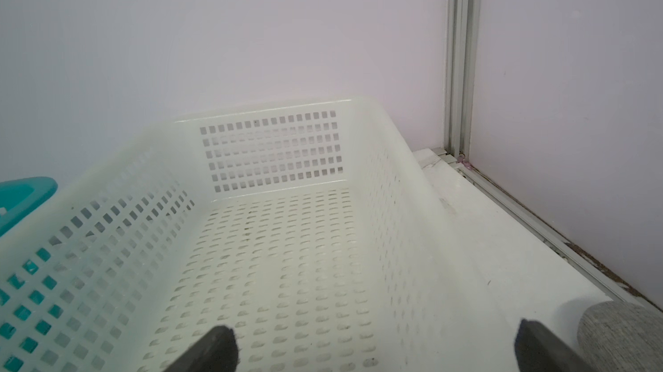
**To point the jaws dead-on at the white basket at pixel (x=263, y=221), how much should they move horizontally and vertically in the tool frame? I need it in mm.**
120 mm to the left, then 116 mm down

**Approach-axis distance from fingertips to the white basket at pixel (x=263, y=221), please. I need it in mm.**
217 mm

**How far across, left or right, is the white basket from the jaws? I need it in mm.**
120 mm to the left

